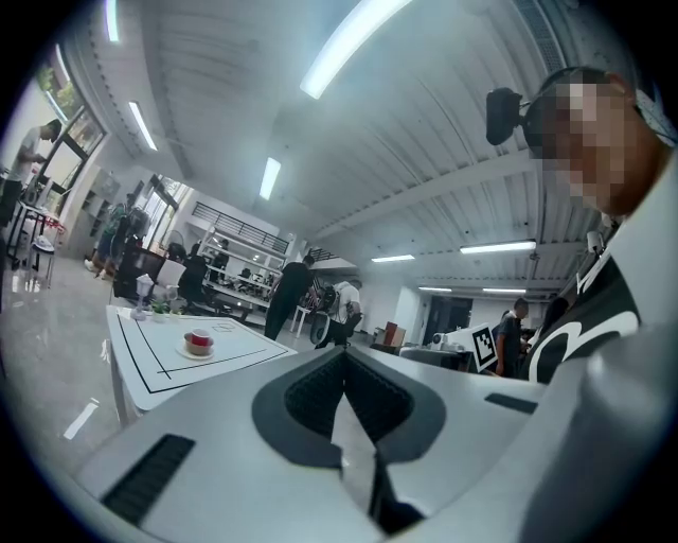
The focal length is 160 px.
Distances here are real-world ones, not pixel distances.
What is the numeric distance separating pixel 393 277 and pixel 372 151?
4.496 m

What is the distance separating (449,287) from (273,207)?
590.6 centimetres

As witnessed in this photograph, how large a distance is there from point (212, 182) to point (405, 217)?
4.402m

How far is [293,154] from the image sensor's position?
1953 millimetres

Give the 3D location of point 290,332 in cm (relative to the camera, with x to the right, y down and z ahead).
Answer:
(-134.1, 164.2, 399.2)

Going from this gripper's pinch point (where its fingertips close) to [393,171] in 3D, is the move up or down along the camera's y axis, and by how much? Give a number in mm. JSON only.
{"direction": "up", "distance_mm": 1360}

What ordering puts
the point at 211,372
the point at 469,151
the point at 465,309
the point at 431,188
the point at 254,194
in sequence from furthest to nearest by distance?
the point at 465,309 → the point at 254,194 → the point at 431,188 → the point at 469,151 → the point at 211,372

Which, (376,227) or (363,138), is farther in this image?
(376,227)

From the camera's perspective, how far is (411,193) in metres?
2.034

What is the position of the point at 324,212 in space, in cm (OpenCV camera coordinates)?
(-36.3, -127.0, 337.1)

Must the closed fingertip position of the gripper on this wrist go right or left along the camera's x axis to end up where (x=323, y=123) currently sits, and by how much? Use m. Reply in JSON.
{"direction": "left", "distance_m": 0.206}

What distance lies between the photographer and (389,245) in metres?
3.889

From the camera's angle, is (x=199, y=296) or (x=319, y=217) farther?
(x=319, y=217)

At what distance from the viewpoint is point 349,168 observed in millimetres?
2017

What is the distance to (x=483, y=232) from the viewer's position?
2235mm

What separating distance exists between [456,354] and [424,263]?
4.635m

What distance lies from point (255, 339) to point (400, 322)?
5343mm

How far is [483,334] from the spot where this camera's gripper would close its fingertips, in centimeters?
23.1

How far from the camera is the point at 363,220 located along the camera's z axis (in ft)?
9.624

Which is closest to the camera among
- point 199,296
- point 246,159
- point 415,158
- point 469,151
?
point 469,151

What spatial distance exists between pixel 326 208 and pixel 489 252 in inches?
142.26

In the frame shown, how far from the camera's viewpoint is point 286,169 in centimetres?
228.9

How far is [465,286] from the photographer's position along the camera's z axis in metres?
4.420

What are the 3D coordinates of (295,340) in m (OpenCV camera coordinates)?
(-1.065, 1.619, 3.437)

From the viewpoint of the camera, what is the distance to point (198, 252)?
8.551 ft

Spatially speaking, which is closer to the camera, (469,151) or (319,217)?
(469,151)

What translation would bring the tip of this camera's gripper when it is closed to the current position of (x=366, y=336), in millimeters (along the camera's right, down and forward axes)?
(877, 2320, 5363)
